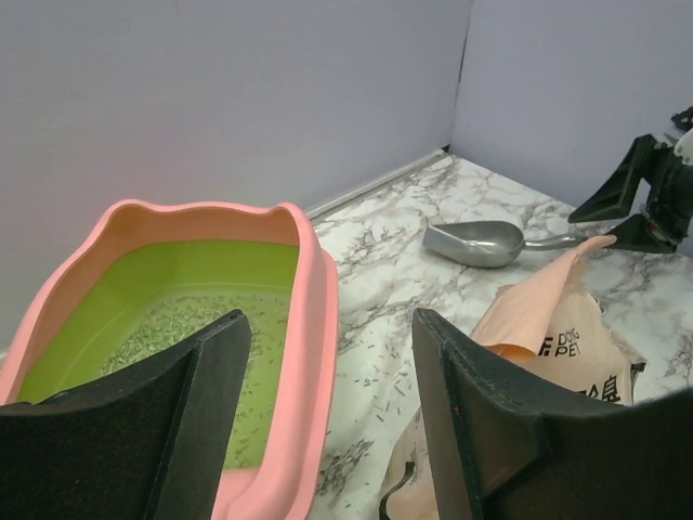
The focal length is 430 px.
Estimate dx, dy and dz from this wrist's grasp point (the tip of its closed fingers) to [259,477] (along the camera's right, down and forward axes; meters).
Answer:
(-0.056, 0.127, 0.142)

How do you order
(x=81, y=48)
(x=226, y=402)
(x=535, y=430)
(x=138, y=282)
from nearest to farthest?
(x=535, y=430) < (x=226, y=402) < (x=81, y=48) < (x=138, y=282)

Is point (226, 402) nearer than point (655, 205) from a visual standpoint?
Yes

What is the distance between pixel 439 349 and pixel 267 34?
53.4 cm

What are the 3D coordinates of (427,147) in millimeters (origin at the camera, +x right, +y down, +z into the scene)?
(158, -243, 876)

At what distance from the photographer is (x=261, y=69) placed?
21.36 inches

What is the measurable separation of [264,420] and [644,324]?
1.577 feet

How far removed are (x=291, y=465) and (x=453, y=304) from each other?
0.324m

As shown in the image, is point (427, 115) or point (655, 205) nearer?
point (655, 205)

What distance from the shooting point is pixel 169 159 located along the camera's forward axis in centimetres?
52.0

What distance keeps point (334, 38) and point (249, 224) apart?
0.305 meters

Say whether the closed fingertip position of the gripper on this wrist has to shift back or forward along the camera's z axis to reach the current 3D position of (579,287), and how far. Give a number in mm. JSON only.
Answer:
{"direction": "forward", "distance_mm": 125}

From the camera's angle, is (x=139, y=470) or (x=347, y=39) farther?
(x=347, y=39)

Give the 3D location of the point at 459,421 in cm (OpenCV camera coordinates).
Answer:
(2.3, 3.3, 9.0)

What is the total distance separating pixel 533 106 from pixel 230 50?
536 millimetres

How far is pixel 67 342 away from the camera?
427 millimetres

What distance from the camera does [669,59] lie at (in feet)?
1.914

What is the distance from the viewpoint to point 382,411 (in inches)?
17.48

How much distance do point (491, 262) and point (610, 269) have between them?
18.0 cm

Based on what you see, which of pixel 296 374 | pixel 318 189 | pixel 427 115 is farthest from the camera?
pixel 427 115

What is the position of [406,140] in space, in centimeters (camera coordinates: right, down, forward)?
(10.8, -24.2, 81.8)

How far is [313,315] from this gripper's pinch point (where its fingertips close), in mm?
237

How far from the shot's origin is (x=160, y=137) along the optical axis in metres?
0.499

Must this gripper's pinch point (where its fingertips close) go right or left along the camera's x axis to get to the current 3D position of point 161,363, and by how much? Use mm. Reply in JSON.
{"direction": "left", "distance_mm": 35}

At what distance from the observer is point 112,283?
1.616ft

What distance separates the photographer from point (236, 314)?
13.6cm

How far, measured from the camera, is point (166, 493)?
0.081 meters
